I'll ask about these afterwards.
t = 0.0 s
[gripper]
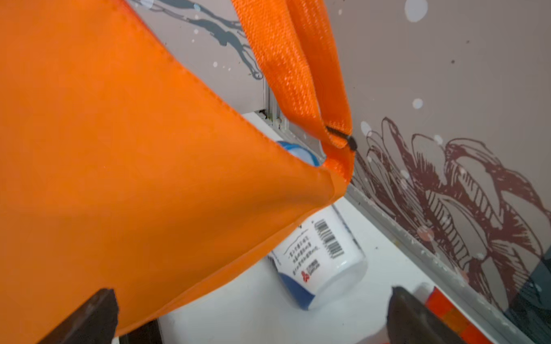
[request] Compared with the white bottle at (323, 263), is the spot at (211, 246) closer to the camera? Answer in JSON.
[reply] {"value": true}
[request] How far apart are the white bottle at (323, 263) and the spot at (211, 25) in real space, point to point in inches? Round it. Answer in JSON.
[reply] {"value_in": 16}
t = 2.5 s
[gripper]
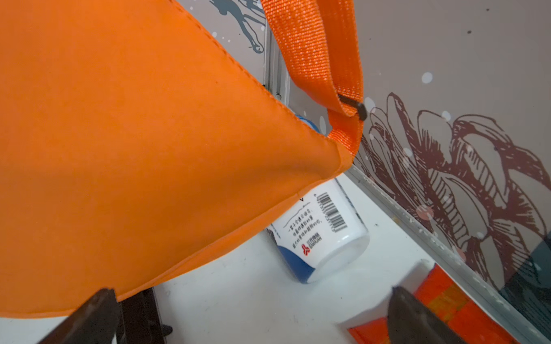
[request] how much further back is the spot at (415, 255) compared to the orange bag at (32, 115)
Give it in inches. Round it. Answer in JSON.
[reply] {"value_in": 7}
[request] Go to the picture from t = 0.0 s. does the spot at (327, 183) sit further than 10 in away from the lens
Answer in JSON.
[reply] {"value": false}
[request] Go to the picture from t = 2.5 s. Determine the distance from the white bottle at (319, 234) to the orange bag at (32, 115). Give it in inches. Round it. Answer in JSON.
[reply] {"value_in": 7}
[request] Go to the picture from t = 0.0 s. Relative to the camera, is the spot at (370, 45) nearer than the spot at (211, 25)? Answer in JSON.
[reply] {"value": true}
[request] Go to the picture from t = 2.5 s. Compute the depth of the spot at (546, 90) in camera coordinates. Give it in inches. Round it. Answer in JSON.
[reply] {"value_in": 8}
